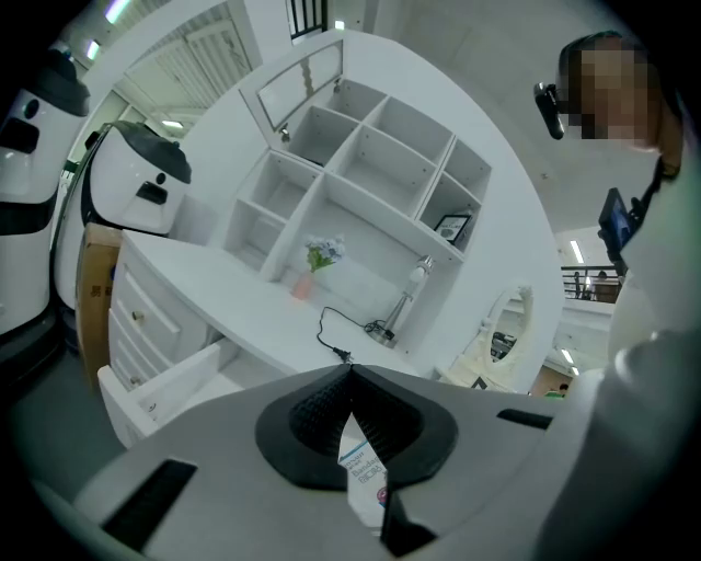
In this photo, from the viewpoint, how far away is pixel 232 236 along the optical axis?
645mm

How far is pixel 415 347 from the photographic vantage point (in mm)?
663

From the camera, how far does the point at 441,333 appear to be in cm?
88.6

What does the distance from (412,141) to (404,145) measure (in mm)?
345

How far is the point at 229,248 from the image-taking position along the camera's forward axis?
26.09 inches

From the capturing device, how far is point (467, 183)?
0.819 meters

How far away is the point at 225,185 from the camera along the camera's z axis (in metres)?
0.764

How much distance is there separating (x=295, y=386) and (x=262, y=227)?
35.41 inches

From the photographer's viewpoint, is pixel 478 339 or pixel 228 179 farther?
pixel 478 339

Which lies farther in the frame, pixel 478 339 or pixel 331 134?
pixel 478 339

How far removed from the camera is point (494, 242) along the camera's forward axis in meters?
0.889

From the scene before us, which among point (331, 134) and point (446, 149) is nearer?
point (446, 149)

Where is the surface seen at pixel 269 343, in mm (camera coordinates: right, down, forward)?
(-142, 108, 272)

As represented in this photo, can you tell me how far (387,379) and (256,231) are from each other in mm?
924

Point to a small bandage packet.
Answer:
(362, 467)

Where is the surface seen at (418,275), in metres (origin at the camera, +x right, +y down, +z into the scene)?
(0.255, -0.028, 0.576)

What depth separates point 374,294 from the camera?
0.852 meters

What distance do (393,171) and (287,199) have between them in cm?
58.1
